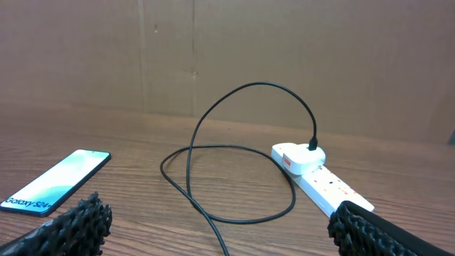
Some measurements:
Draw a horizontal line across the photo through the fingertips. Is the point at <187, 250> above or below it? below
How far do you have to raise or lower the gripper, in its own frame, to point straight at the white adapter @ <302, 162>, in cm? 13.9 down
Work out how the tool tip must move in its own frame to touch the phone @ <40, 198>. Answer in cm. 27.3 left, 16.3 down, 18.8 forward
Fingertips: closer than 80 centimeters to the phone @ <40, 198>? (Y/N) Y
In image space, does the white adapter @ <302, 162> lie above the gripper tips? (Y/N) Y
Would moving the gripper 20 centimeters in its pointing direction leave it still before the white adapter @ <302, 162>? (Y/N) Y
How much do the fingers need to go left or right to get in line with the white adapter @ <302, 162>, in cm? 12.5 right
